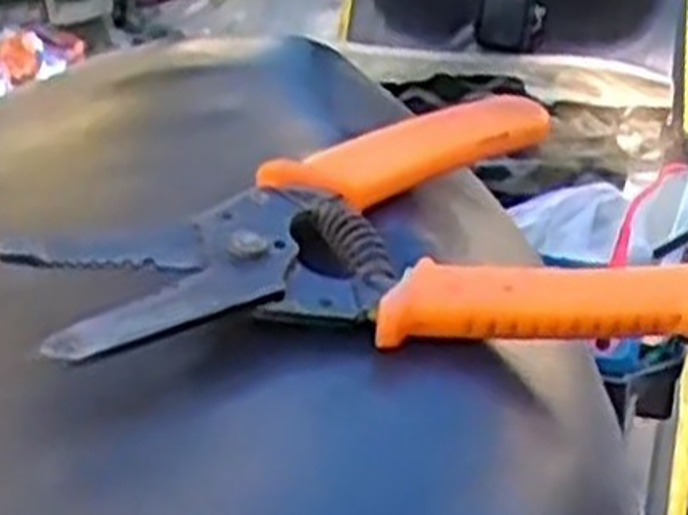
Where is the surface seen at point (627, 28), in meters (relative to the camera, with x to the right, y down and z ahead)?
(0.192, -0.156, 0.830)

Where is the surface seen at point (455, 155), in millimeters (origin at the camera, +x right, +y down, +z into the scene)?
(28, -26, 311)

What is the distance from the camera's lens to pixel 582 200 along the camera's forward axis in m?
0.731

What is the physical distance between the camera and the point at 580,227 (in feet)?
2.442

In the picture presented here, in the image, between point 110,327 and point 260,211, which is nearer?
point 110,327

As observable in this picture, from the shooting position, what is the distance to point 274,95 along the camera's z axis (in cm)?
36.9

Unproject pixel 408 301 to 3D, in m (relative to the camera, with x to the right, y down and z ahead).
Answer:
(0.013, 0.009, 0.254)

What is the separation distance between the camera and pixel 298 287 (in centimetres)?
26.2

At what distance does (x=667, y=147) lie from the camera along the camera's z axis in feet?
2.694

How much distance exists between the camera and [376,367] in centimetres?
25.3

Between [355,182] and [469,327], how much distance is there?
0.053 m

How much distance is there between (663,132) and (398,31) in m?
0.195

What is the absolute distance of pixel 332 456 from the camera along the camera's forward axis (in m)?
0.235

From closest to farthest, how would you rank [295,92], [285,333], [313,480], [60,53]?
[313,480]
[285,333]
[295,92]
[60,53]

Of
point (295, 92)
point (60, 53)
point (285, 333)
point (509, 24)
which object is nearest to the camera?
point (285, 333)

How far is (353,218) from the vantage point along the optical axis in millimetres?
278

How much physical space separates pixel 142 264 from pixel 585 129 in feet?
1.943

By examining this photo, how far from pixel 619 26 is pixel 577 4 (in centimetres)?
3.3

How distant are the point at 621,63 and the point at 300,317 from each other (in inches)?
22.35

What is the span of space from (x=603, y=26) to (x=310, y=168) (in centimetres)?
57.0

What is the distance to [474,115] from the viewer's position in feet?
1.052

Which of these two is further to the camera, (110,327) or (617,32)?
(617,32)

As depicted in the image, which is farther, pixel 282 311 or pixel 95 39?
pixel 95 39
